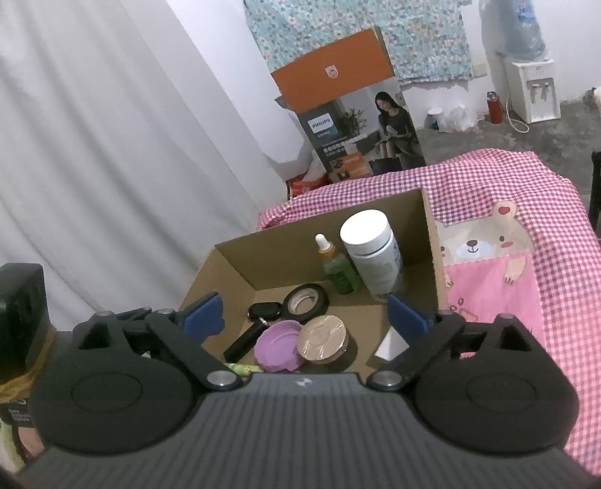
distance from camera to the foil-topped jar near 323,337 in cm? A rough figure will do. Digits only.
29
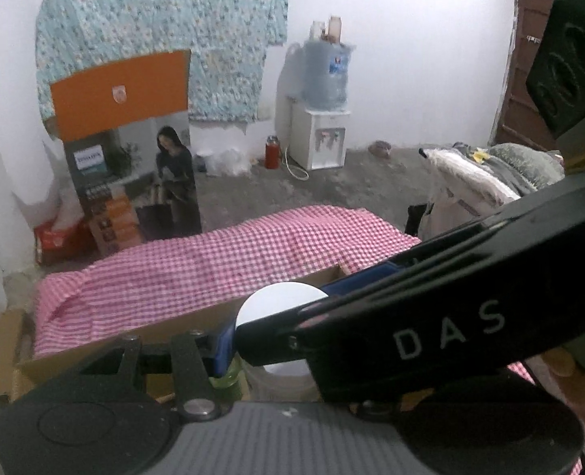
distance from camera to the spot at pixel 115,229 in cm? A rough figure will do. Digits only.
99
